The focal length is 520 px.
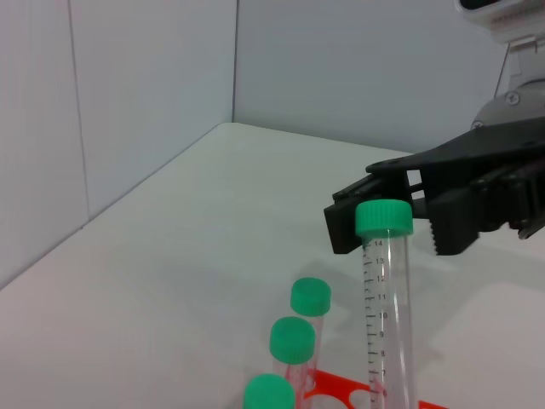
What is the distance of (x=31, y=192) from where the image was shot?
435 mm

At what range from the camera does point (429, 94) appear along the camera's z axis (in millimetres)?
736

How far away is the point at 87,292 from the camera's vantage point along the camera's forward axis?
42.8 centimetres

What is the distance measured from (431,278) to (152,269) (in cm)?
25.8

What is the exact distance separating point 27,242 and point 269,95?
0.458 metres

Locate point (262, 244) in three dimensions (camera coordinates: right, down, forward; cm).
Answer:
(-0.4, 3.7, 51.5)

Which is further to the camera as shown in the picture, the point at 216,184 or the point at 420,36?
the point at 420,36

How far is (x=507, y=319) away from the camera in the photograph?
444 mm

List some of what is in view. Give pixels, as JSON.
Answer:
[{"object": "tube", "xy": [388, 298]}]

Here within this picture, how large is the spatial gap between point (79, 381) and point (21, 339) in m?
0.062

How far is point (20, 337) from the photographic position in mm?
378

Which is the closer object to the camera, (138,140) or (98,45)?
(98,45)

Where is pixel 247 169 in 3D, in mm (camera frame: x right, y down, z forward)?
(-25, -47, 667)

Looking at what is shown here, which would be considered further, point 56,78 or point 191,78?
point 191,78

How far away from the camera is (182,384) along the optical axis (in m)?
0.354

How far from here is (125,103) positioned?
1.756ft

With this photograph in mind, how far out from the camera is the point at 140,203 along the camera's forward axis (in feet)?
1.855

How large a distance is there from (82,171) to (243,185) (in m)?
0.197
